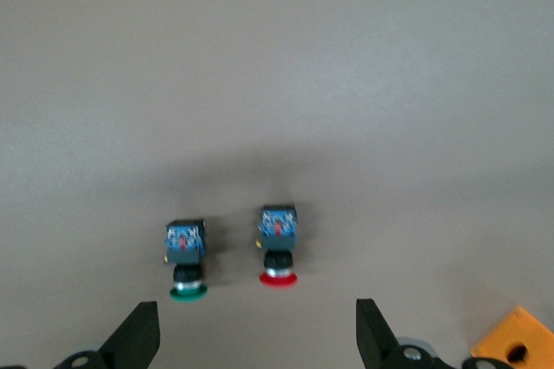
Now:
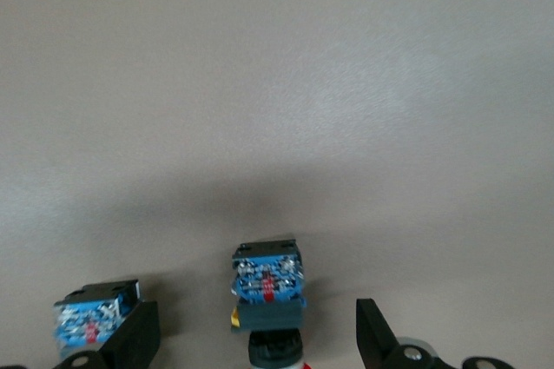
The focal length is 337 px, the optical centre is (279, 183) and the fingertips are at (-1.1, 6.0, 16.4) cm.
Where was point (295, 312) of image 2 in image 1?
[291, 243]
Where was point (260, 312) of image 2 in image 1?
[272, 240]
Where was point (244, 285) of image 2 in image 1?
[265, 225]
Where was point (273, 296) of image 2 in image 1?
[280, 233]
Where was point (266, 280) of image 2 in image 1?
[276, 224]
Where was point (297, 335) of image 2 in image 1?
[290, 254]
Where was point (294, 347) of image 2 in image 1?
[288, 260]
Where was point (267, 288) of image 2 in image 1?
[277, 228]
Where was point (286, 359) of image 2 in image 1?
[283, 265]
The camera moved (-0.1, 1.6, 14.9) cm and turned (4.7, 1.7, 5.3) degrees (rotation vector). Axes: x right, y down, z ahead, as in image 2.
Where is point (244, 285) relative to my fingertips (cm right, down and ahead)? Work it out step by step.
In image 1: (265, 225)
Lens distortion: small
Corrected for the turn = (265, 225) rotated by (-4.7, -1.7, -5.3) degrees = (260, 255)
Shift in y = 255 - 285 = -30 px
Pixels from centre = 255 - 183 = 72 px
Depth = (focal length · move down - pixels from centre · move ahead) / shift = (337 · 1.6 - 72 · 14.9) / (-30) = (539.2 - 1072.8) / (-30) = -533.6 / (-30) = 17.8 cm
Right of the camera = (x - centre x) · depth / focal length = (244 - 279) · 17.8 / 337 = -1.8 cm
Down from the camera = (y - centre y) · depth / focal length = (285 - 183) · 17.8 / 337 = 5.4 cm
Offset = (right, down, depth) - fingertips = (-1.8, 5.4, 17.8) - (-1.1, 6.0, 16.4) = (-0.7, -0.6, 1.4) cm
Is that point where the fingertips would close? maybe
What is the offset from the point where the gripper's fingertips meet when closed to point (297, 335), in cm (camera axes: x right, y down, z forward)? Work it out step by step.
In image 1: (290, 254)
Lens distortion: small
Corrected for the turn = (290, 254) rotated by (-4.7, -1.7, -5.3) degrees = (288, 282)
Shift in y = 282 - 335 = -53 px
Pixels from centre = 282 - 183 = 99 px
Depth = (focal length · move down - pixels from centre · move ahead) / shift = (337 · 1.6 - 99 · 14.9) / (-53) = (539.2 - 1475.1) / (-53) = -935.9 / (-53) = 17.7 cm
Right of the camera = (x - centre x) · depth / focal length = (297 - 279) · 17.7 / 337 = 0.9 cm
Down from the camera = (y - centre y) · depth / focal length = (335 - 183) · 17.7 / 337 = 8.0 cm
Offset = (right, down, depth) - fingertips = (0.9, 8.0, 17.7) - (-1.1, 6.0, 16.4) = (2.0, 2.0, 1.3) cm
Is that point where the fingertips would close? no
